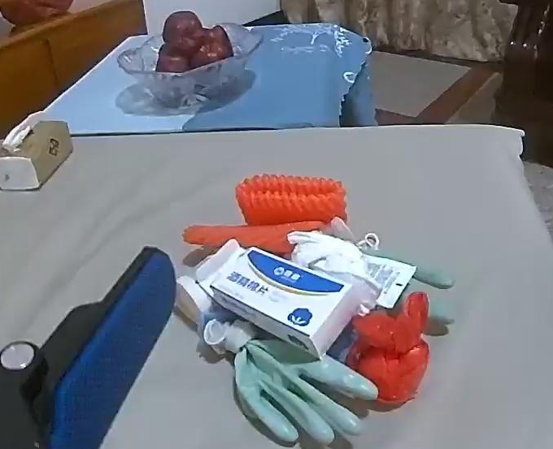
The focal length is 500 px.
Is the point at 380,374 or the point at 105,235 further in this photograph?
the point at 105,235

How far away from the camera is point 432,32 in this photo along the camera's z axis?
7.412 ft

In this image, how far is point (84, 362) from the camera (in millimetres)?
84

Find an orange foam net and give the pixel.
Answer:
[289, 198]

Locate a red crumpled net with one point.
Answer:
(390, 351)

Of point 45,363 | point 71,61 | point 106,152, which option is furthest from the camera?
point 71,61

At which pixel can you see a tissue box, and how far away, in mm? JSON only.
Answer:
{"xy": [32, 157], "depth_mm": 669}

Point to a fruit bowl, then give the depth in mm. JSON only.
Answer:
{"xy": [187, 58], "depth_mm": 838}

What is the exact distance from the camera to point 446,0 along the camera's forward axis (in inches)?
83.50

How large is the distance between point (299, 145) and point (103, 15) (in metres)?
1.107

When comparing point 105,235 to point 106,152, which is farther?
point 106,152

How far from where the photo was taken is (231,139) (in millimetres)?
740

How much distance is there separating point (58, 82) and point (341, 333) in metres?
1.371

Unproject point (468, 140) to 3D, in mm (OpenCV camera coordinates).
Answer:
(266, -113, 652)

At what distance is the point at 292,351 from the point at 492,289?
199 millimetres

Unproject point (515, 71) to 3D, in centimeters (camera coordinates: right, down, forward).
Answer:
(70.6, -44.1, 131.2)

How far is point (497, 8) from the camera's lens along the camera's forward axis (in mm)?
1989

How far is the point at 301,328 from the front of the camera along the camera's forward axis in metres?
0.349

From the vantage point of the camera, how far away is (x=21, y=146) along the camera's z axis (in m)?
0.671

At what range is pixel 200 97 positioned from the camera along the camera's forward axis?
84.9cm

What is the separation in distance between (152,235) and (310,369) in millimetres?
288
